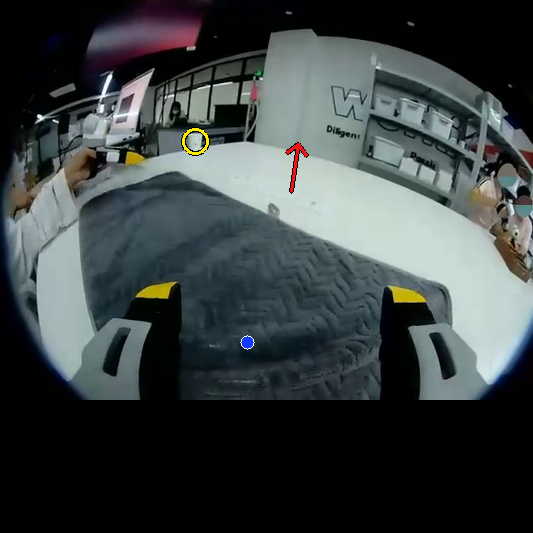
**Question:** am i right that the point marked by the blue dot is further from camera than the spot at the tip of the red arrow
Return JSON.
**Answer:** {"result": false}

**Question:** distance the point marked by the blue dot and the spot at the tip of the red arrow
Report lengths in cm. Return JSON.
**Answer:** {"result_cm": 275}

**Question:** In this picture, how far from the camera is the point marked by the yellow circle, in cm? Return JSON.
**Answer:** {"result_cm": 73}

